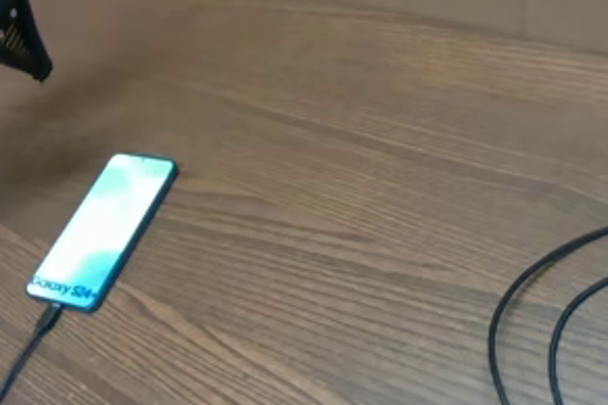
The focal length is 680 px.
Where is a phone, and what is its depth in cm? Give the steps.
Position in the image: (84, 261)
Edge pixels: (58, 304), (146, 157)
Span in pixels = √((146 - 58)² + (304 - 157)²) = 171 px
Real span ≈ 15.5 cm
Distance = focal length · real span / span in pixels = 680 · 15.5 / 171 = 61.6 cm
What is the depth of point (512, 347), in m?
0.46
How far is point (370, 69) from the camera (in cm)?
66.0
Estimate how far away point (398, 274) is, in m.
0.52
